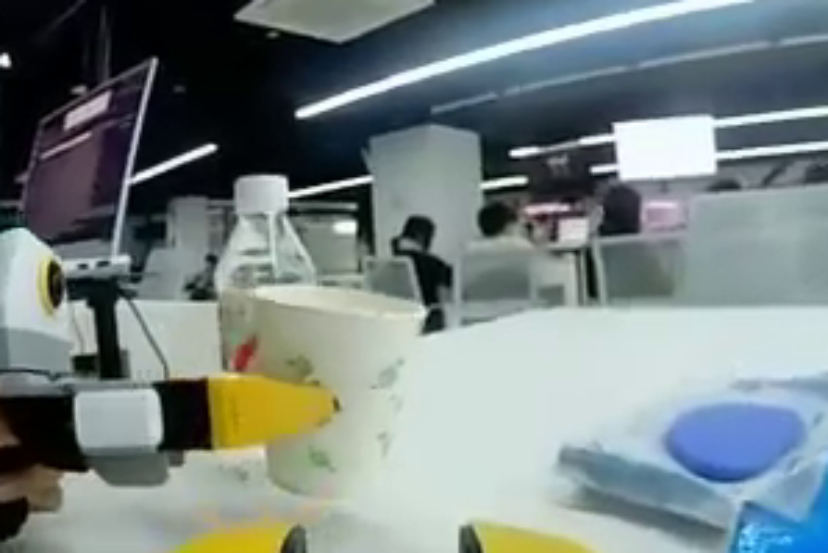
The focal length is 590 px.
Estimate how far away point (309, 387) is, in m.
0.226
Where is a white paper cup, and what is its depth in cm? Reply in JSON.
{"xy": [348, 340], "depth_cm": 22.6}
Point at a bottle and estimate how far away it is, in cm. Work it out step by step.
Pixel: (259, 254)
Opposite edges: (218, 273), (315, 273)
Apparent span = 315 - 218 = 97 px
Physical span ≈ 5.6 cm
Depth = focal length * physical span / apparent span = 590 * 5.6 / 97 = 34.1 cm
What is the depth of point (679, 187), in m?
3.126
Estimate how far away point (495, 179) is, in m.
5.366
